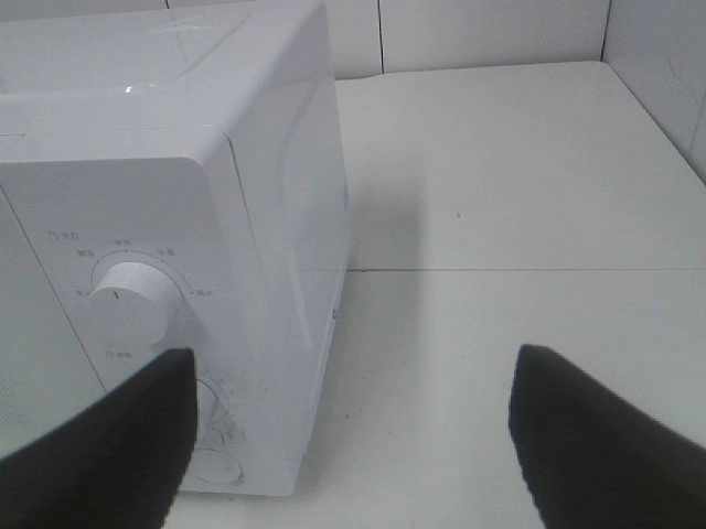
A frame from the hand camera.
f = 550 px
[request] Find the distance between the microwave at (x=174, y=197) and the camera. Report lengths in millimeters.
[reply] approximately 230 mm
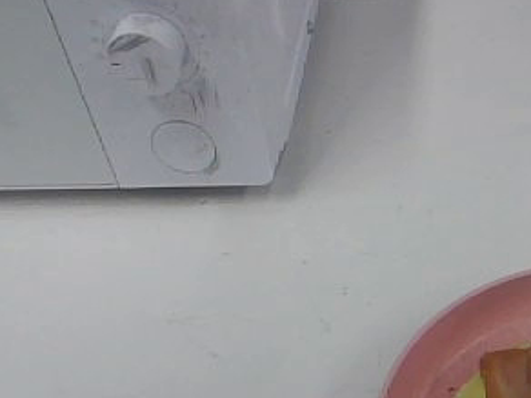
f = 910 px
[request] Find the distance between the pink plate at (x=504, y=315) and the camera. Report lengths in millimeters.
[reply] approximately 449 mm
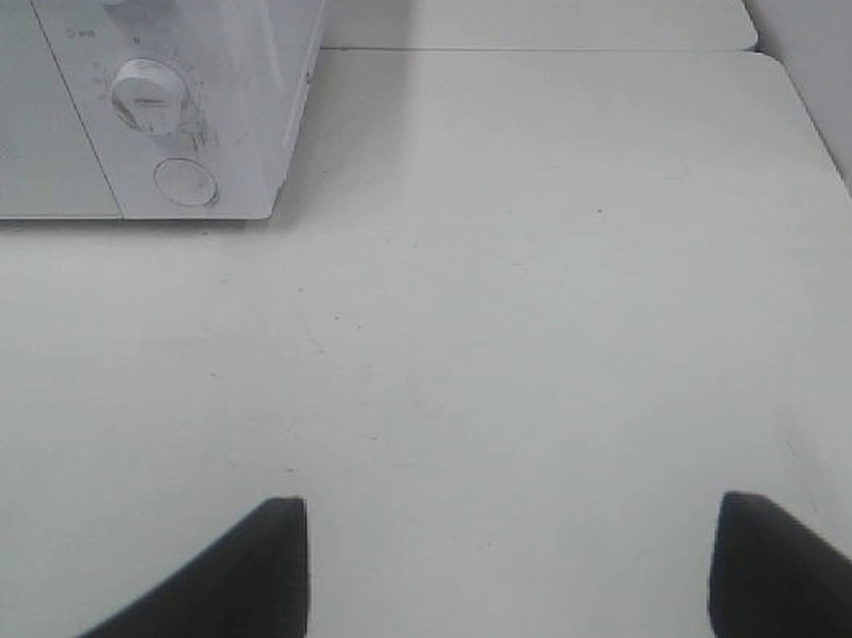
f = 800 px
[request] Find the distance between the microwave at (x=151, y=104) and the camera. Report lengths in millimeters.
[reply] approximately 431 mm
